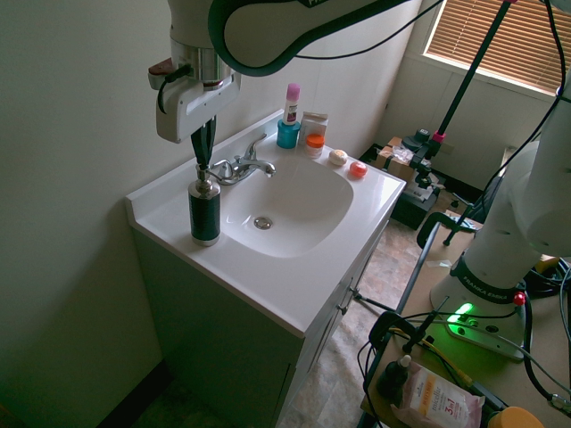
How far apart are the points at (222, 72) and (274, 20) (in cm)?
16.3
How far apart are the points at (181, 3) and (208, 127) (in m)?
0.198
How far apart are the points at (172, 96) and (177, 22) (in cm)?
9.6
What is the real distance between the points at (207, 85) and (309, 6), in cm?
21.4
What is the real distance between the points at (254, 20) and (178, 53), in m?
0.168
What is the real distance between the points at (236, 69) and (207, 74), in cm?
10.3
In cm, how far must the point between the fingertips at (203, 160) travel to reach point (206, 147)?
4.1
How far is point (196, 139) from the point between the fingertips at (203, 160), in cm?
5.8
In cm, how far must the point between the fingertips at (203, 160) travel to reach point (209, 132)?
6.6
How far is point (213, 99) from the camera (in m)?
0.570
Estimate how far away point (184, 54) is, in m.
0.487
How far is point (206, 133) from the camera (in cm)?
60.4
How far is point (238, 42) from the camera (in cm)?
38.5
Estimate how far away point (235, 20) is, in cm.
37.4
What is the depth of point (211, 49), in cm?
48.9
